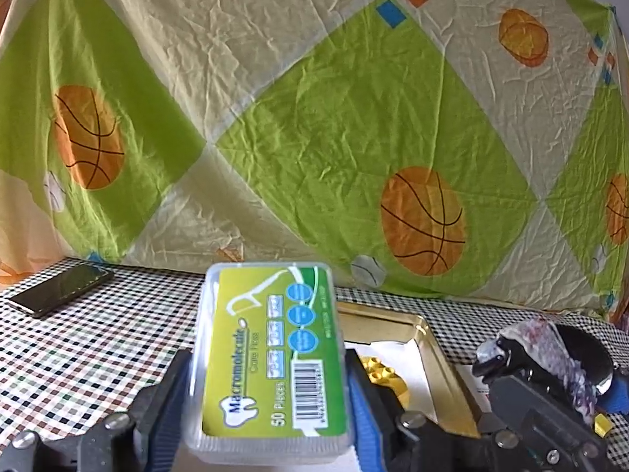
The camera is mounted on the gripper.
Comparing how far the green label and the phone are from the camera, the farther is the phone.
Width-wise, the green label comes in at 1.7 inches.
